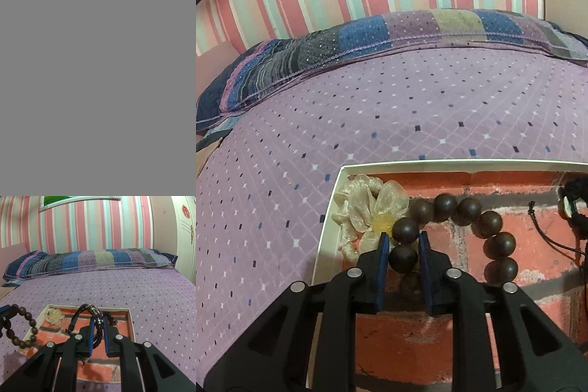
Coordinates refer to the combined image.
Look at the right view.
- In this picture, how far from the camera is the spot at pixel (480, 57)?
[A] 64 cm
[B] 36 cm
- [B] 36 cm
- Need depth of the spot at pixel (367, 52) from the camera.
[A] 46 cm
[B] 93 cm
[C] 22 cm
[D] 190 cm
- [A] 46 cm
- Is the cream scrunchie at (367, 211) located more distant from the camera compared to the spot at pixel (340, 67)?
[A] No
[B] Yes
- [A] No
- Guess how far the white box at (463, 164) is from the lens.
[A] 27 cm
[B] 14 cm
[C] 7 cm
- [B] 14 cm
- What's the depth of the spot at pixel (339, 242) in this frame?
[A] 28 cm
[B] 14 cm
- [B] 14 cm
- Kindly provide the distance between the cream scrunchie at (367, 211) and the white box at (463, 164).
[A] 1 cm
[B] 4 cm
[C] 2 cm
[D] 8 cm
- [D] 8 cm
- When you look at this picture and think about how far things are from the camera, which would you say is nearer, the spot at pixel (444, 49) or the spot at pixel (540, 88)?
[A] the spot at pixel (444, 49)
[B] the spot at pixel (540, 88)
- [B] the spot at pixel (540, 88)
